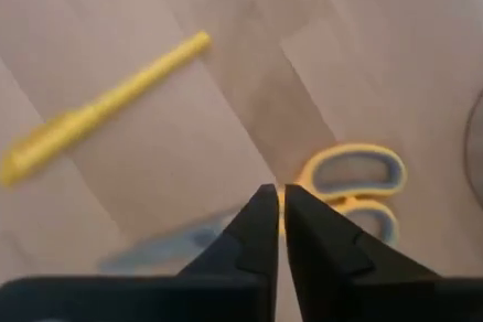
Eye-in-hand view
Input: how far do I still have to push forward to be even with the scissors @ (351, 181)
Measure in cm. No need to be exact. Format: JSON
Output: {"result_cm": 11}
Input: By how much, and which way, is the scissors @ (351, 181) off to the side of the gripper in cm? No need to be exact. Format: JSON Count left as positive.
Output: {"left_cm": -6}
